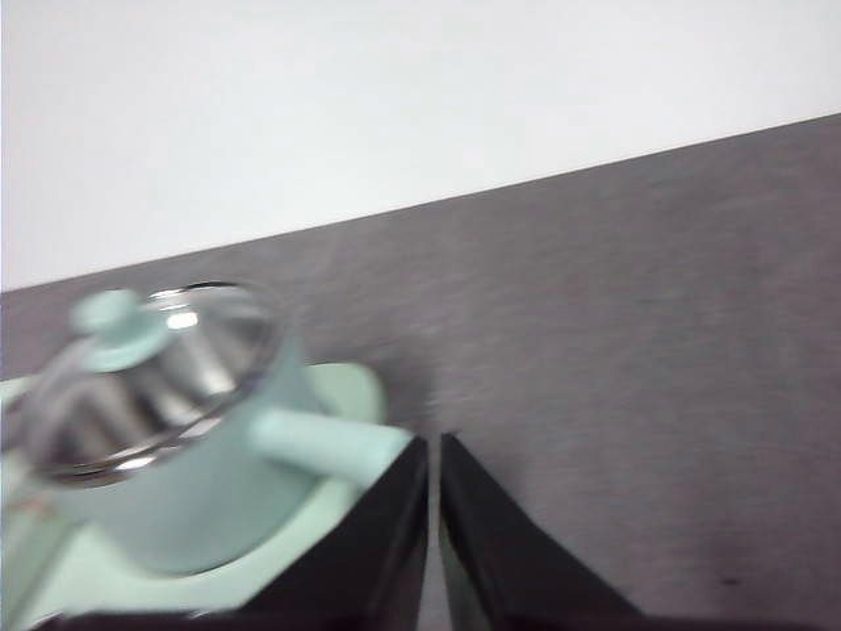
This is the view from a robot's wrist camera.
Looking down the gripper's axis, the fingertips are behind the lid by 7 inches.
The left/right displacement of the lid relative to the tool tip is 6 inches to the left.
